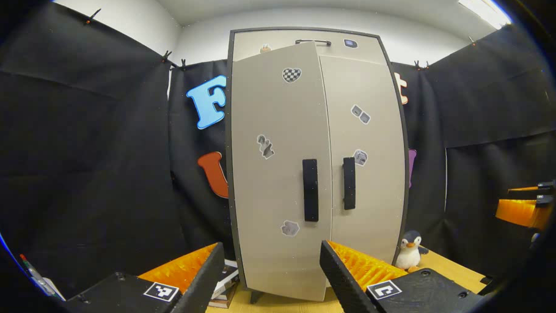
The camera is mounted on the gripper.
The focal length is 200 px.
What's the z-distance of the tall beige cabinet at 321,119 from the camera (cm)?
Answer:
40.7
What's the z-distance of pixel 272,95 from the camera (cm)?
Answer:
44.8
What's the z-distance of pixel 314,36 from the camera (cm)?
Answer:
50.6
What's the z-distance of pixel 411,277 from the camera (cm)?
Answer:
6.1
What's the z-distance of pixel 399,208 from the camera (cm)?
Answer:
47.4
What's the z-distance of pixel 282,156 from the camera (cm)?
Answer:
44.1
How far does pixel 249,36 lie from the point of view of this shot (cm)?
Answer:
50.5
